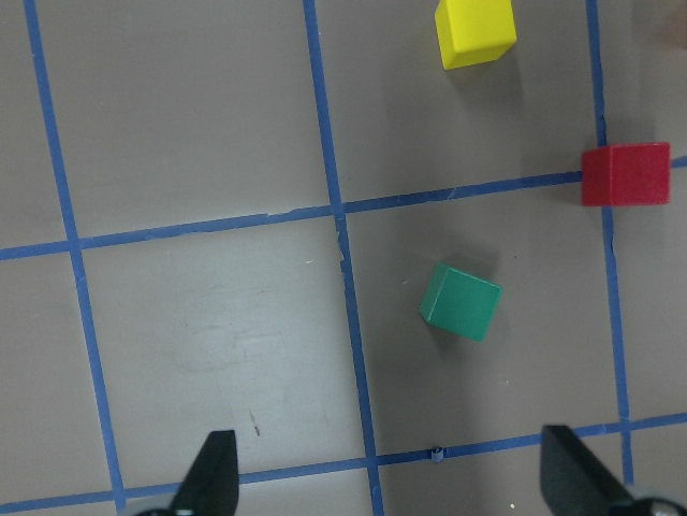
Where is the red block located at (620,174) vertically relative to where my hand is pointing, in the wrist camera image? -> 100 millimetres up
Where is the yellow cube located at (476,29) vertically relative to where my hand is pointing, in the wrist camera image? -> 212 millimetres up
In image terms, is the yellow cube located at (476,29) left of the end effector? -> Nope
